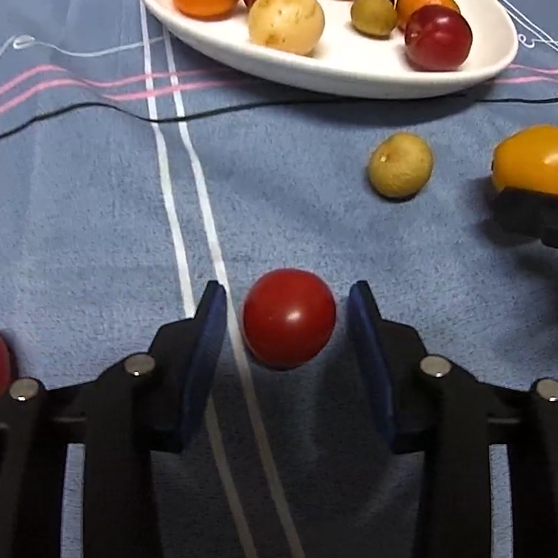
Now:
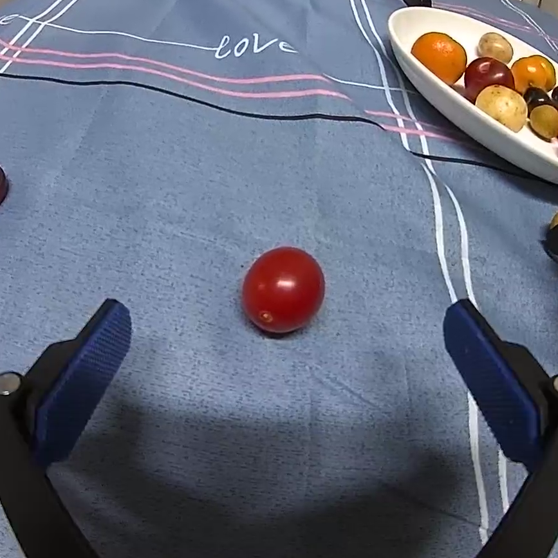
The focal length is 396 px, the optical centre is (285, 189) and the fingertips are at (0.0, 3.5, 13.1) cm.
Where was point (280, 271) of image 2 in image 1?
out of view
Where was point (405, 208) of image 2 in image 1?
[129, 210]
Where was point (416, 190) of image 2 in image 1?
[139, 181]
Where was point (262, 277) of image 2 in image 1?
out of view
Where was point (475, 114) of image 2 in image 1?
[222, 44]
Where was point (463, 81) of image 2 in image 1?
out of view
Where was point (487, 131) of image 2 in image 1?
[247, 61]
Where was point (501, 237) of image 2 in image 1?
[282, 210]
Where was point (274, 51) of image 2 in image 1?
[9, 53]
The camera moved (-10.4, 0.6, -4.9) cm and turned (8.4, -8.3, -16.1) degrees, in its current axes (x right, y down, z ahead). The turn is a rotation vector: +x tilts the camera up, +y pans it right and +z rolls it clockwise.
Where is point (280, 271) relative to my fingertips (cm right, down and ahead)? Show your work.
Same point in image 1: out of view, so can't triangulate
Depth: about 13.5 cm
Right of the camera = (x - centre x) * depth / focal length = (280 - 285) * 13.5 / 396 = -0.2 cm
Down from the camera = (y - centre y) * depth / focal length = (271 - 189) * 13.5 / 396 = 2.8 cm
Offset = (right, down, depth) - fingertips = (-0.2, 2.8, 13.5) - (0.0, 3.5, 13.1) = (-0.2, -0.7, 0.4) cm
Between the fingers? maybe
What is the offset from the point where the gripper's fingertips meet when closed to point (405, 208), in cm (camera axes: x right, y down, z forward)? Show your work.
Same point in image 1: (129, 210)
Lens distortion: small
With the camera's turn undone = (129, 210) rotated by (-8.4, 8.3, 16.1) degrees = (183, 231)
Shift in x = 183 - 405 = -222 px
Pixels from centre = 183 - 285 = -102 px
Depth = (focal length * move right - pixels from centre * move ahead) / shift = (396 * (-10.4) - (-102) * (-4.9)) / (-222) = (-4118.4 - 499.8) / (-222) = -4618.2 / (-222) = 20.8 cm
Right of the camera: about 6.5 cm
Down from the camera: about 1.1 cm
Offset = (right, down, depth) - fingertips = (6.5, 1.1, 20.8) - (0.0, 3.5, 13.1) = (6.5, -2.4, 7.7) cm
Between the fingers? no
